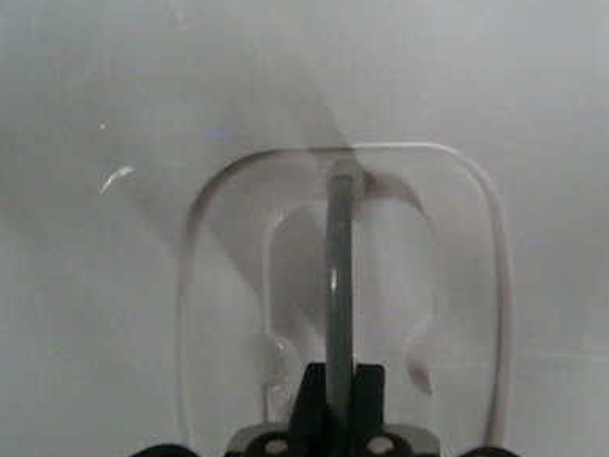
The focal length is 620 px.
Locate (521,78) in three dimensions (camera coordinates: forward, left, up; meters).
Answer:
(0.160, -0.059, 0.041)

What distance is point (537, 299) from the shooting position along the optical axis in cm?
17.3

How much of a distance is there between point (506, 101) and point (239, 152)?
0.242 ft

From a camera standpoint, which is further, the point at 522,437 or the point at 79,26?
the point at 522,437

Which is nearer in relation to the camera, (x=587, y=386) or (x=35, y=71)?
(x=35, y=71)

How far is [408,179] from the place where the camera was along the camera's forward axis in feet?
0.55

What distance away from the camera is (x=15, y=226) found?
16.6cm

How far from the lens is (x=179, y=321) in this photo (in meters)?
0.17

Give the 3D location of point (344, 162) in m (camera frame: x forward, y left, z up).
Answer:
(0.164, -0.011, 0.018)

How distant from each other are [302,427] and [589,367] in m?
0.10

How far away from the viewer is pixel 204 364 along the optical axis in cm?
17.4

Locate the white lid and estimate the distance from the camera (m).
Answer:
[108,117], 0.161 m

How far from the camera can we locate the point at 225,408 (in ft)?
0.58

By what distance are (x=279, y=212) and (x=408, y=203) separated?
0.116ft

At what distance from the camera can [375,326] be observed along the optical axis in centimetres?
17.5

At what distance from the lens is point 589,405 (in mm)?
181

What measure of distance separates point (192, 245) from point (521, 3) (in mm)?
109
